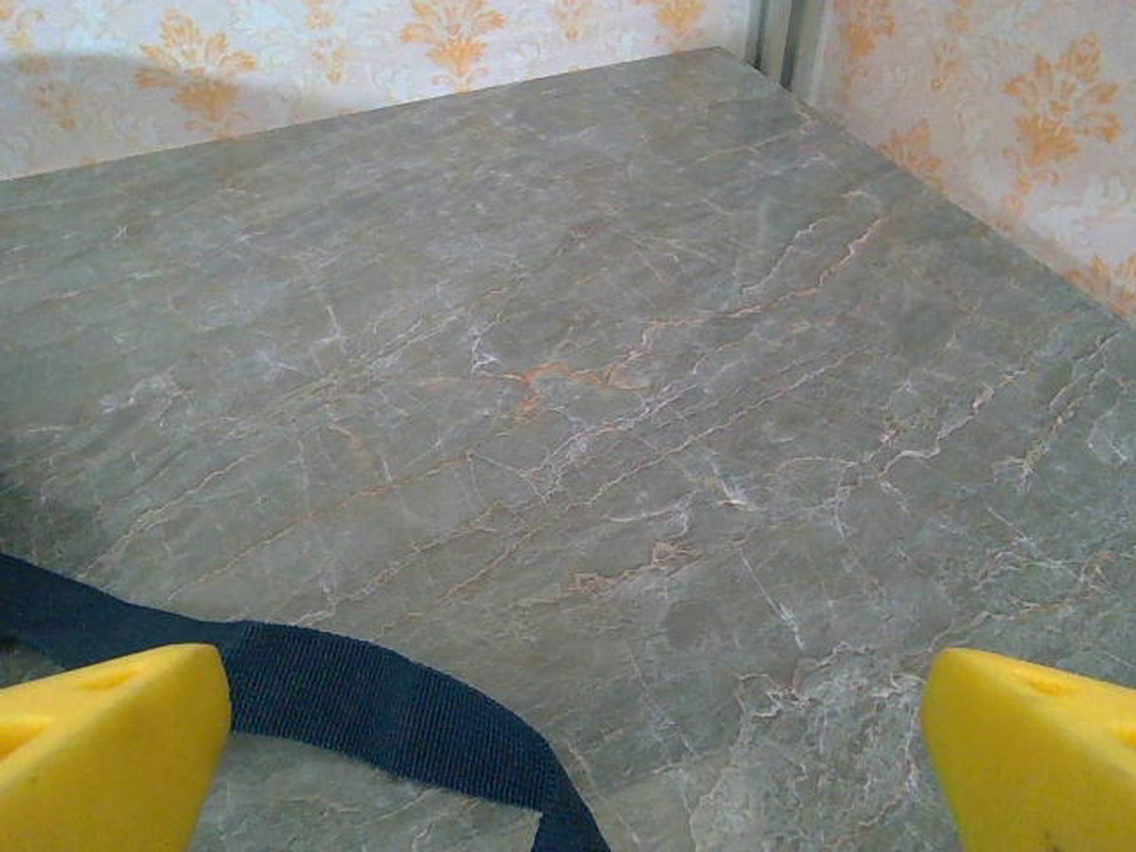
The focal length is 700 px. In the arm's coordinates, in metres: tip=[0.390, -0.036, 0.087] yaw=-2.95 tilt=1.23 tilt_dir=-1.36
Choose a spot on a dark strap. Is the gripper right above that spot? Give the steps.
Dark strap: at (355, 702)
Spot straight below the gripper: (604, 829)
Offset right in the image ≈ -0.054 m
Offset up in the image ≈ 0.024 m
Image right, in the arm's axes = (cos(yaw), sin(yaw)) = (cos(-2.95), sin(-2.95)) = (-0.982, -0.190)
Image up, in the arm's axes = (-sin(yaw), cos(yaw)) = (0.190, -0.982)
Move = offset right × image right + offset up × image up = -0.054 × (-0.982, -0.190) + 0.024 × (0.190, -0.982) = (0.058, -0.013) m
New position = tip + move = (0.390, -0.036) + (0.058, -0.013) = (0.448, -0.049) m
Distance to move = √(0.058² + (-0.013)²) = 0.059 m
Lined up (within 0.02 m)? 0.059 ≥ 0.02, so no
